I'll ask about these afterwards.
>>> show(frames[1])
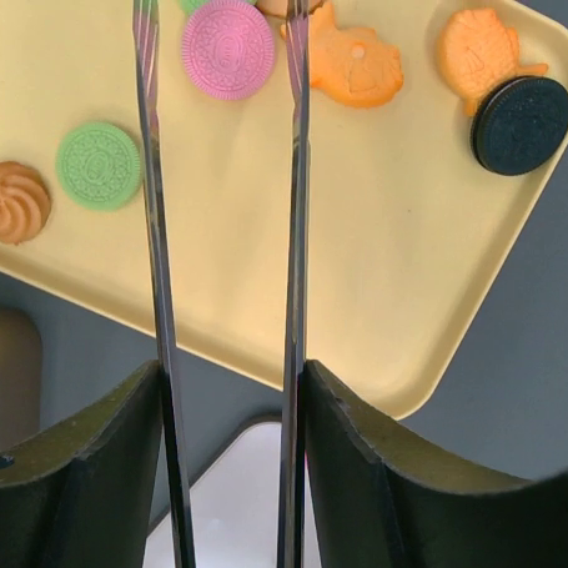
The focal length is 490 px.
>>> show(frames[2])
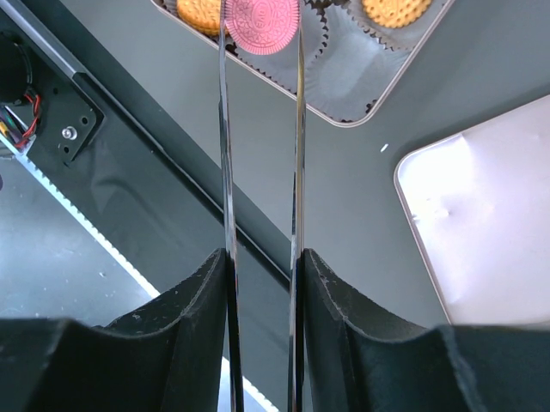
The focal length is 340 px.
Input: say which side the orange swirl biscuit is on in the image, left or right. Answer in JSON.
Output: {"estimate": "right"}
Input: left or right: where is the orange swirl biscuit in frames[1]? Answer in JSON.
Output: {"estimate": "left"}
